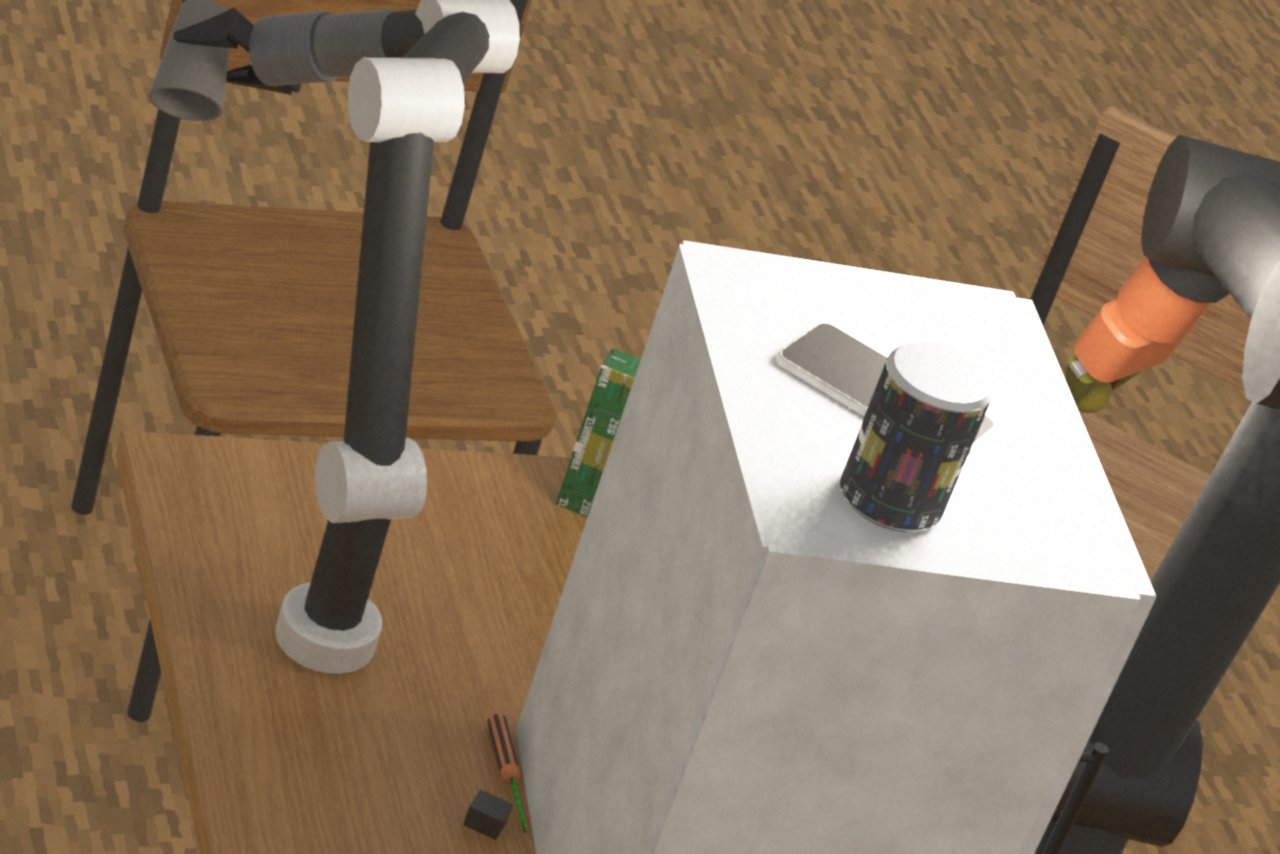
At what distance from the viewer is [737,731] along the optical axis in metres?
2.143

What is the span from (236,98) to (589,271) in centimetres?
62.4

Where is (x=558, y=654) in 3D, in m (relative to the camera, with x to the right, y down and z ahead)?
(-0.065, 0.181, 2.503)

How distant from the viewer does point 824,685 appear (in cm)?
212.8

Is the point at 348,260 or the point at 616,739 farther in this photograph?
the point at 348,260

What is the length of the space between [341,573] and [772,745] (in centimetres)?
52.5

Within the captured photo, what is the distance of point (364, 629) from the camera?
2.595m

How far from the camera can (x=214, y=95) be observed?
2.781 meters

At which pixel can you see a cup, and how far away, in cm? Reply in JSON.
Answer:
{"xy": [191, 70], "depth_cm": 277.5}

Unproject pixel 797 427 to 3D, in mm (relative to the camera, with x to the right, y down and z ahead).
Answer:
(109, 0, 2175)

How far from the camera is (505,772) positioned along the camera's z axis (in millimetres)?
2536

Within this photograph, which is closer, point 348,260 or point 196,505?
point 196,505

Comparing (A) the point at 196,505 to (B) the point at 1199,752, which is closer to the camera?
(B) the point at 1199,752

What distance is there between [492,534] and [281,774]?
1.313ft

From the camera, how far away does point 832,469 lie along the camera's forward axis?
214.6 cm

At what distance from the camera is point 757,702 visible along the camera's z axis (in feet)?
6.985

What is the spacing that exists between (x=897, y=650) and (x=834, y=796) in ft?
0.447

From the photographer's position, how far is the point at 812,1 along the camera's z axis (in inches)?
224.19

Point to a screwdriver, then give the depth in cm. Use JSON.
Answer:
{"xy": [505, 755], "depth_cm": 254.7}
